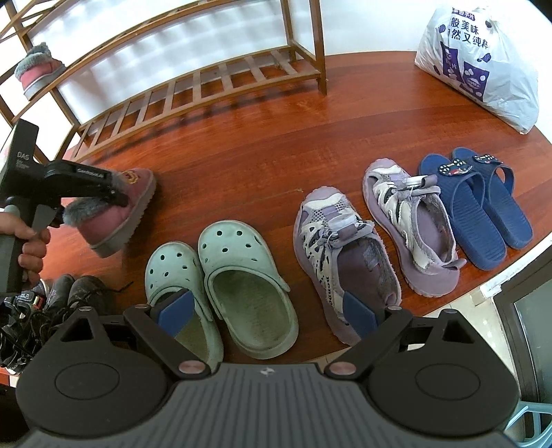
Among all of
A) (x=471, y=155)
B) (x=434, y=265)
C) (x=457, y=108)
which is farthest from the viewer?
(x=457, y=108)

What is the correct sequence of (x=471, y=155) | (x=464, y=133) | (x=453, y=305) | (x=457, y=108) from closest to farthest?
(x=453, y=305)
(x=471, y=155)
(x=464, y=133)
(x=457, y=108)

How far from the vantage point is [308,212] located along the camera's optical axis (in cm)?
30.1

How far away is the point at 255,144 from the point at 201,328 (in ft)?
1.050

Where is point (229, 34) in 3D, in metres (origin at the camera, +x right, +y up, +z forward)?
(-0.103, 0.516, 0.525)

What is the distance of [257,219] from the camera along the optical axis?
0.352 meters

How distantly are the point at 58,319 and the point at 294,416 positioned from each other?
34.7cm

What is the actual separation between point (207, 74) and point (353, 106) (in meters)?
0.407

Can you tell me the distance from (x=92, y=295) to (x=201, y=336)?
18.0 cm

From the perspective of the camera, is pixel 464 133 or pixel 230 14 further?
pixel 230 14

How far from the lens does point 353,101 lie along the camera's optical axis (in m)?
0.472

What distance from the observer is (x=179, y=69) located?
1.876 feet

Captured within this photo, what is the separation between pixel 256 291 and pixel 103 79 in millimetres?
702

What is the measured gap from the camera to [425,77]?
0.514 m

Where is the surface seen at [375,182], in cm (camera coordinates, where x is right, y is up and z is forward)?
(14.2, 6.5, 31.7)

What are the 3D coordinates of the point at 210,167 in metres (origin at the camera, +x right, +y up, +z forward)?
(-0.099, 0.108, 0.426)

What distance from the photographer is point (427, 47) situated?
1.453ft

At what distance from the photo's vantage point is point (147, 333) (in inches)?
2.76

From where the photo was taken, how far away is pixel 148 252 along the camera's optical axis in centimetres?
35.5

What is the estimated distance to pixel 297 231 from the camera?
12.12 inches

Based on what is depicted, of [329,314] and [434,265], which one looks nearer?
[434,265]

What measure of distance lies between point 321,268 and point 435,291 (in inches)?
5.36

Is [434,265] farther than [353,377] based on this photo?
Yes
